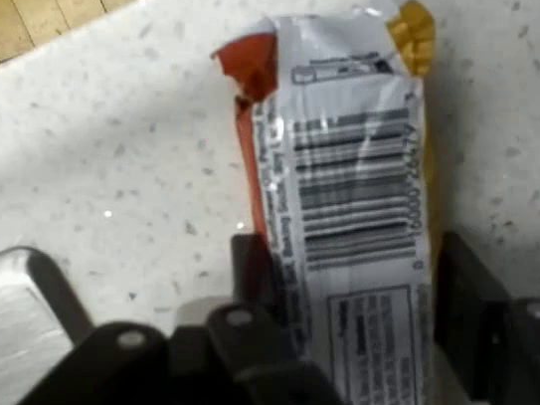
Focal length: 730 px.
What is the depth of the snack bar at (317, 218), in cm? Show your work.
Actual span ≈ 3.8 cm
Edges: (253, 221), (434, 215)
Span in pixels = √((434 - 253)² + (221 - 215)²) = 181 px
Depth = focal length × actual span / span in pixels = 730 × 3.8 / 181 = 15.3 cm
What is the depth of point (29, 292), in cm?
19.0
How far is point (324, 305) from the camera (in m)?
0.155
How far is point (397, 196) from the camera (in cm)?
15.0
